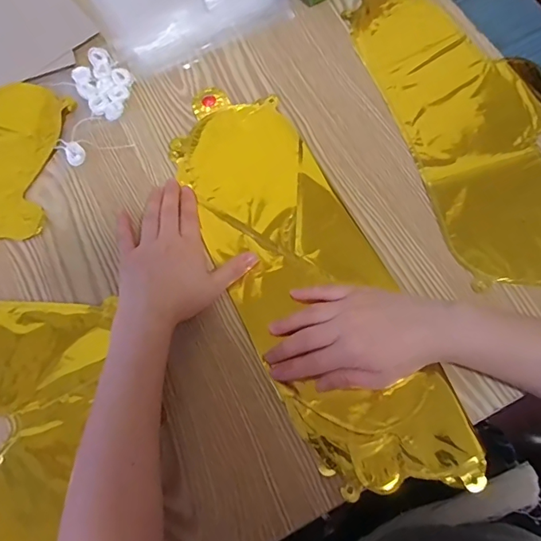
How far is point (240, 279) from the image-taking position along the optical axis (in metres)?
0.431

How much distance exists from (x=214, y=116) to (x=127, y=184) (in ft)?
0.381

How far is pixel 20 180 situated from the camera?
1.558 ft

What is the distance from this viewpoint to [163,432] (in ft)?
1.278

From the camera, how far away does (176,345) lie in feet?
1.364

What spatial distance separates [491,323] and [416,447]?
118 millimetres

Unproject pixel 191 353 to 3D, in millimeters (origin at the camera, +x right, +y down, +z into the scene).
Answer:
(-70, 75, 412)

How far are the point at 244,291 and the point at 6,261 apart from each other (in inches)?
9.33

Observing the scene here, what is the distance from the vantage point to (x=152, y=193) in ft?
1.509

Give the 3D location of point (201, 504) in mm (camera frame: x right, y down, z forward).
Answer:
(-56, 188, 371)

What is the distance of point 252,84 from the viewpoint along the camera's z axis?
506 millimetres

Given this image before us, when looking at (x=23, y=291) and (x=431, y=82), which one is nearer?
(x=23, y=291)

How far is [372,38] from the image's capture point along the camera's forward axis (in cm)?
51.7

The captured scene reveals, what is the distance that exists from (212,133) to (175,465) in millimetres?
322

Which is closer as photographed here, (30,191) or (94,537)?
(94,537)

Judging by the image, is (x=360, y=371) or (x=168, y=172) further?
(x=168, y=172)

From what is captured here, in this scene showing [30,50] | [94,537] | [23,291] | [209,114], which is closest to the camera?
[94,537]

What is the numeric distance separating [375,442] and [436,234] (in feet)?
0.649

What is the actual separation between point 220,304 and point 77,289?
0.138 m

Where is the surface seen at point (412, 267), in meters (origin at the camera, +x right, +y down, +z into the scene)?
(0.133, -0.002, 0.431)

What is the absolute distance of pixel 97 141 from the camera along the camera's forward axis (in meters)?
0.489

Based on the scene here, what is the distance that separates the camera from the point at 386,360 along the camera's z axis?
0.370 meters

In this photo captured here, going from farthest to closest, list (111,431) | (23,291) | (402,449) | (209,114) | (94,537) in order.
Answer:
(209,114) → (23,291) → (402,449) → (111,431) → (94,537)
